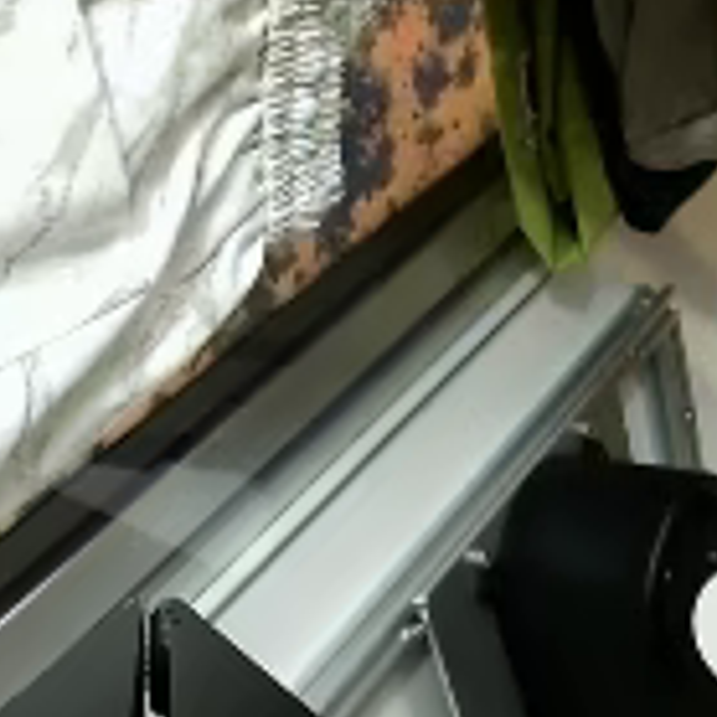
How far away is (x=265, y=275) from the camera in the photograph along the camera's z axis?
44.8 centimetres

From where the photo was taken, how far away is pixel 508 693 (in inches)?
20.94

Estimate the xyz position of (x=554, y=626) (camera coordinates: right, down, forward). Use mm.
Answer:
(81, 111, 507)

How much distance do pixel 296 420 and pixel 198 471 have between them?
5.1 cm

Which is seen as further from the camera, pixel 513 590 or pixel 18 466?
pixel 513 590

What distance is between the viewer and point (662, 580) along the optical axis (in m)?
0.484

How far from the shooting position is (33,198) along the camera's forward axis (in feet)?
1.199

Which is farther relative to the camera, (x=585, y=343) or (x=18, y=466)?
(x=585, y=343)

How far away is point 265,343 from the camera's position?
0.450 metres

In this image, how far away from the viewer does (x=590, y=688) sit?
0.514 metres

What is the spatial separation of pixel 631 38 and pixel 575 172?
2.43 inches

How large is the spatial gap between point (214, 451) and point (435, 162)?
0.164 meters

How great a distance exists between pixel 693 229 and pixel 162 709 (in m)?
0.595

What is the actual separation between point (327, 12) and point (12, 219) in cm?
14.2

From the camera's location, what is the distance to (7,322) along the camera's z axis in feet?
1.193

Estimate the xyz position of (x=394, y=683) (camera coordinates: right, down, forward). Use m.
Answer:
(0.014, 0.128, 0.481)

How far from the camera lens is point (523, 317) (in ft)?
1.841

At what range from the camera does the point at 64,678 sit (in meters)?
0.130

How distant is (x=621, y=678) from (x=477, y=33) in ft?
0.895

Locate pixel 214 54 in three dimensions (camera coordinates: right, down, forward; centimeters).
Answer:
(-4.7, -9.8, 40.5)
